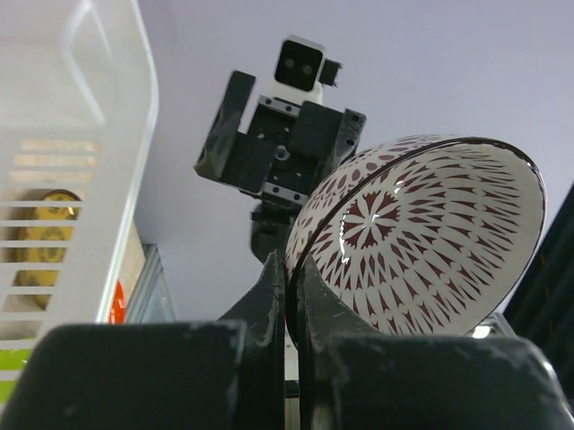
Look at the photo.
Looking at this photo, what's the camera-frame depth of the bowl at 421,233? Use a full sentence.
Relative to the camera, the bowl at 421,233 sits at a depth of 17.9 centimeters.
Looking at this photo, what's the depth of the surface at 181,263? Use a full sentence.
Relative to the camera, the surface at 181,263 sits at a depth of 85.0 centimeters.
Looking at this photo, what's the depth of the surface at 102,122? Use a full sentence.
Relative to the camera, the surface at 102,122 sits at a depth of 35.2 centimeters.
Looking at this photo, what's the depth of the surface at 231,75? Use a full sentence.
Relative to the camera, the surface at 231,75 sits at a depth of 30.7 centimeters.
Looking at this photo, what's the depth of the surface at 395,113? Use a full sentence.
Relative to the camera, the surface at 395,113 sits at a depth of 64.6 centimeters.
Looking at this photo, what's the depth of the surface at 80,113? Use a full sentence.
Relative to the camera, the surface at 80,113 sits at a depth of 33.9 centimeters.
